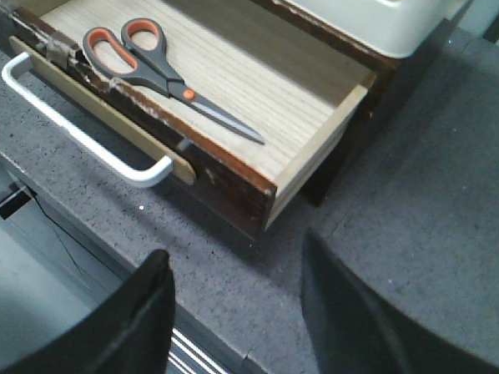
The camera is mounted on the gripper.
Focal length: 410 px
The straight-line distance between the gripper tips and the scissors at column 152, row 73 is 27.9 centimeters.
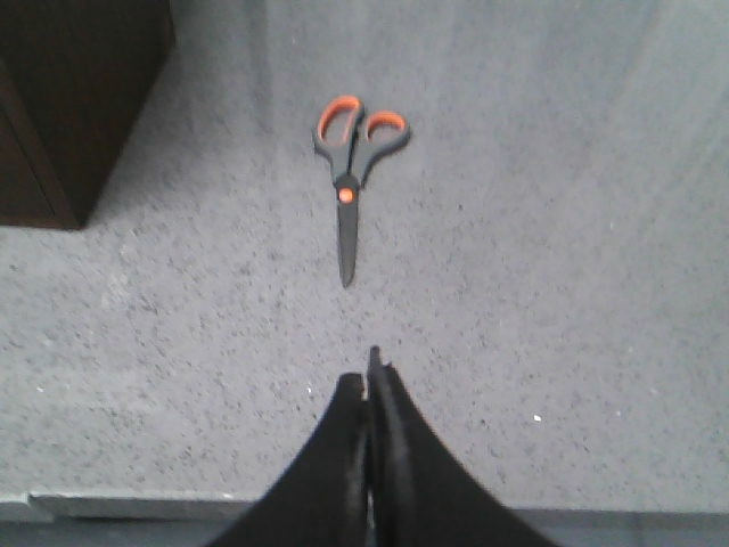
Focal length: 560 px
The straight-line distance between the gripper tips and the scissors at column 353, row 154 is 35.4 centimeters.
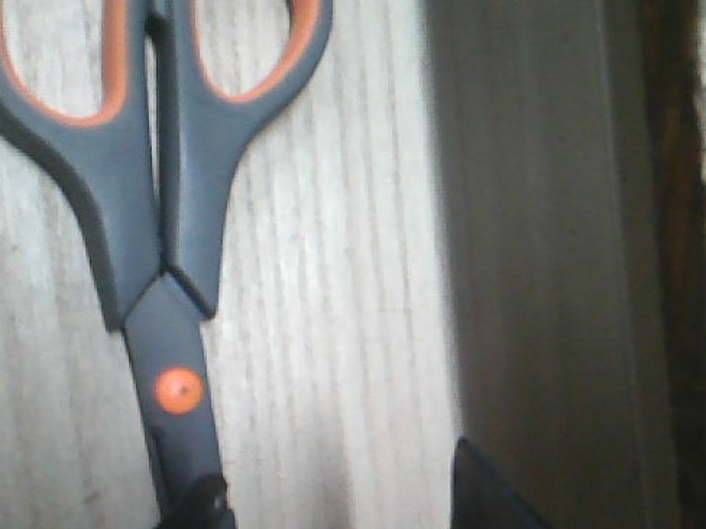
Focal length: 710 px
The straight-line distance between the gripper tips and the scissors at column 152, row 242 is 6.7 centimeters.
